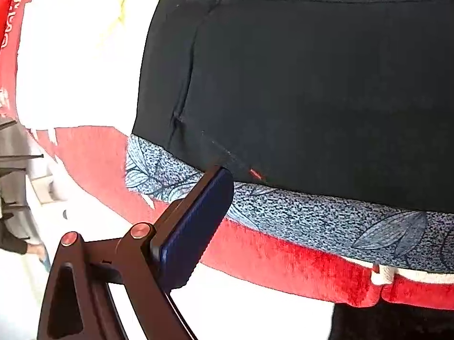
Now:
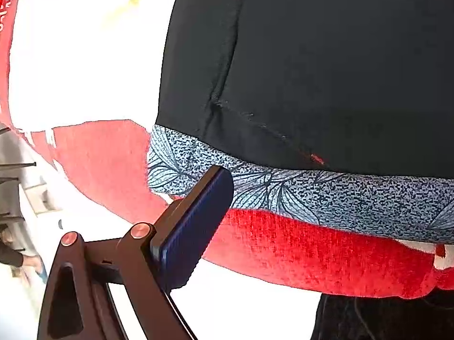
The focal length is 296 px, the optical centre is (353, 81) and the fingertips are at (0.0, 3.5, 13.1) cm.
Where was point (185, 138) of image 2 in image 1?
[154, 147]
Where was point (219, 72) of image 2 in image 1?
[180, 92]
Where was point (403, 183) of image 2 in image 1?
[327, 204]
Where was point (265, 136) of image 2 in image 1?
[216, 150]
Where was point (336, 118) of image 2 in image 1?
[273, 139]
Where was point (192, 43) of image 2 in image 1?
[161, 63]
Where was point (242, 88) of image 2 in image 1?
[200, 107]
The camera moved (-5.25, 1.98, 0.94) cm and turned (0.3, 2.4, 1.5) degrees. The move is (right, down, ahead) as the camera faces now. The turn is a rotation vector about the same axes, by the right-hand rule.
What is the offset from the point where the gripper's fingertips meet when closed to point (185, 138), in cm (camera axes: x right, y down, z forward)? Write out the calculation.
Same point in image 1: (154, 147)
Lens distortion: too large to triangulate
Estimated depth ≈ 18.4 cm
Right of the camera ≈ -12.0 cm
Down from the camera ≈ 4.1 cm
From the fingertips = (right, down, depth) − fingertips = (-12.0, 4.1, 18.4) − (0.0, 3.5, 13.1) = (-12.0, 0.6, 5.3) cm
Between the fingers? no
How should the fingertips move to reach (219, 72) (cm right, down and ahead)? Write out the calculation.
Same point in image 1: (180, 92)
Lens distortion: too large to triangulate
Estimated depth ≈ 19.2 cm
Right of the camera ≈ -9.4 cm
Down from the camera ≈ -0.6 cm
From the fingertips = (right, down, depth) − fingertips = (-9.4, -0.6, 19.2) − (0.0, 3.5, 13.1) = (-9.4, -4.1, 6.1) cm
Between the fingers? no
